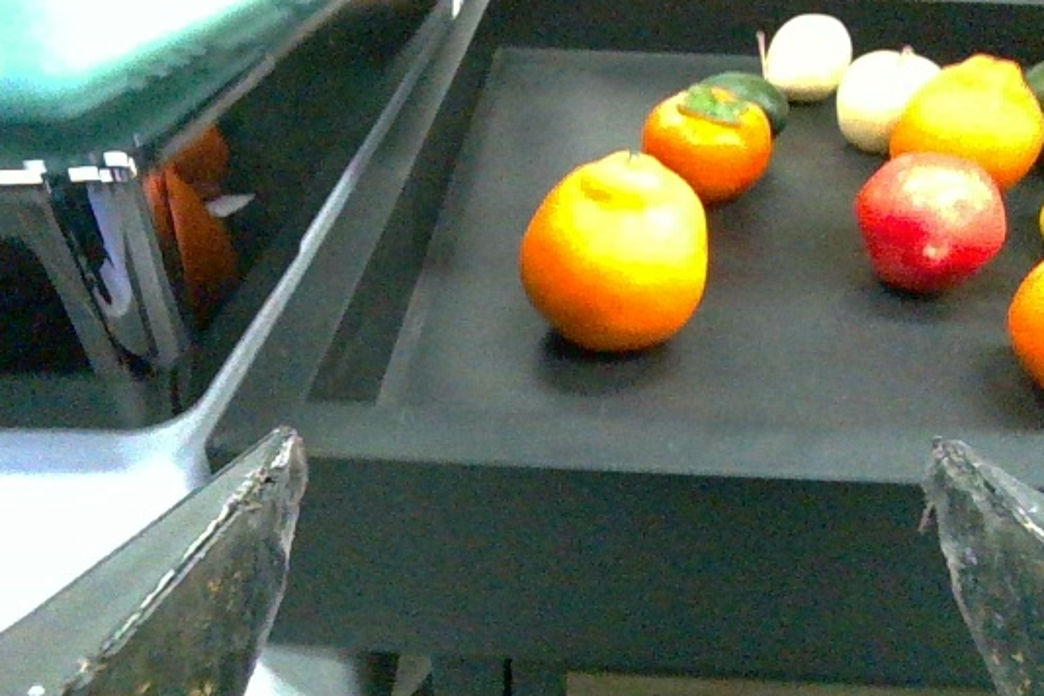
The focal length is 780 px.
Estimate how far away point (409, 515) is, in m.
0.23
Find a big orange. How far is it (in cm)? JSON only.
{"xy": [612, 249], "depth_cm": 34.2}
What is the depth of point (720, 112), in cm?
51.1
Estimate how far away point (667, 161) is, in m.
0.52
